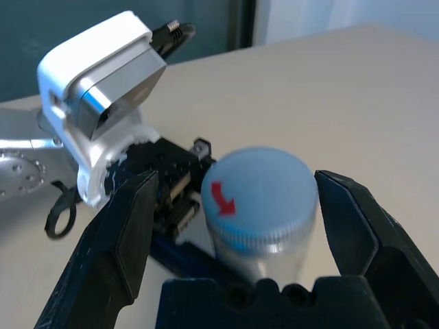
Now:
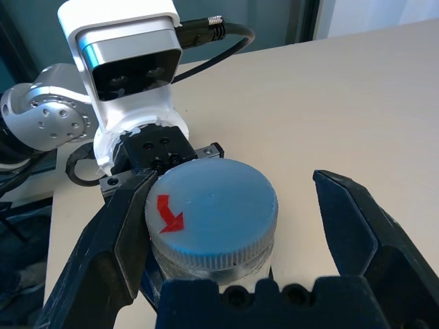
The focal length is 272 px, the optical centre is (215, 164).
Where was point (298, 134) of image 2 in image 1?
[252, 142]
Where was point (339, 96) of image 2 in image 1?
[287, 100]
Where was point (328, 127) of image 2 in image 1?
[280, 132]
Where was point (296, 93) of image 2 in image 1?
[246, 99]
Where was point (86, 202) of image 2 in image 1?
[22, 245]
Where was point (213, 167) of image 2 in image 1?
moved
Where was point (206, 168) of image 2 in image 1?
moved
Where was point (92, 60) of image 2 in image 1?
moved
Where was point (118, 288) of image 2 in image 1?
on the gripper
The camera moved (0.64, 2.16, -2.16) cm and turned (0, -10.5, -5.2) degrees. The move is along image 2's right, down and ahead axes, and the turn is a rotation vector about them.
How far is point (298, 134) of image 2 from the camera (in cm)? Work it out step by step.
Match in image 1: (252, 142)
Lens distortion: small
Without the rotation = (252, 142) rotated by (0, 10.5, 5.2) degrees = (307, 147)
Disparity in y = 147 - 134 = 13 px
Pixels from centre = 147 - 164 = -17 px
Depth = (focal length * move down - pixels from centre * move ahead) / disparity = (272 * 2.16 - (-17) * (-2.16)) / 13 = (587.52 - 36.72) / 13 = 550.8 / 13 = 42.4 cm
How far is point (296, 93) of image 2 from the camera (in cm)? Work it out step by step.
Match in image 1: (246, 99)
Lens distortion: small
Without the rotation = (246, 99) rotated by (0, 10.5, 5.2) degrees = (304, 102)
Disparity in y = 102 - 93 = 9 px, too small to triangulate
Estimated depth ≈ 52.0 cm
